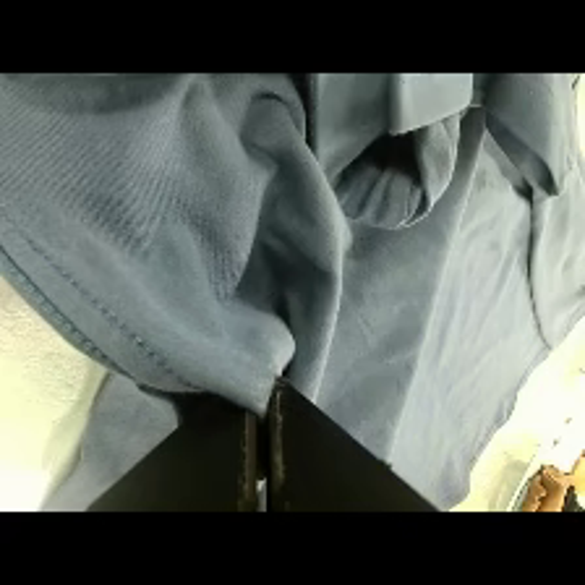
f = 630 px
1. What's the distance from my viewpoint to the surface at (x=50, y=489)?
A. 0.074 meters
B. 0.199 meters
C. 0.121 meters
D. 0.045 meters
B
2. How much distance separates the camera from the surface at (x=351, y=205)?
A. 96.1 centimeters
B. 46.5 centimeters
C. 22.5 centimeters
C
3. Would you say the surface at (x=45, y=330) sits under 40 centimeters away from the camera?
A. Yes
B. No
A
